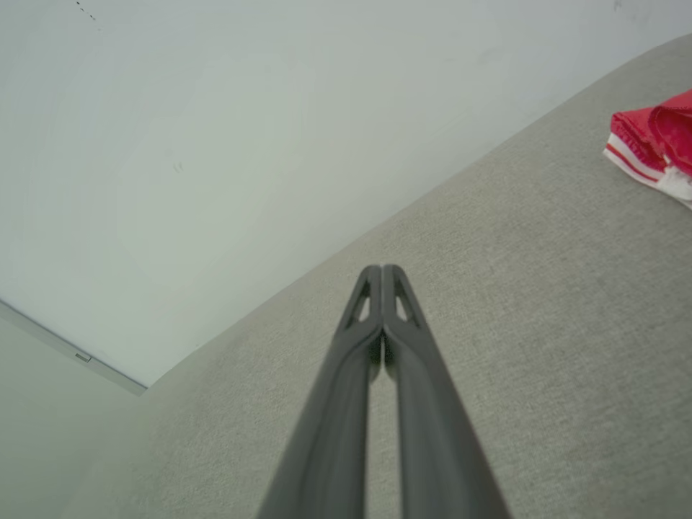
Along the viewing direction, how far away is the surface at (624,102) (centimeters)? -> Roughly 30.1 centimeters.
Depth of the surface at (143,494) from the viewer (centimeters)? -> Roughly 38.8 centimeters.
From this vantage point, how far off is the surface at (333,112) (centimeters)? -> Roughly 59.4 centimeters.
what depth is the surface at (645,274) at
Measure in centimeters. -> Roughly 17.9 centimeters.
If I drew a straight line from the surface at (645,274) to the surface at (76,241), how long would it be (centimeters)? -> Roughly 98.8 centimeters.
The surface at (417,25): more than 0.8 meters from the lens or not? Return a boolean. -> False
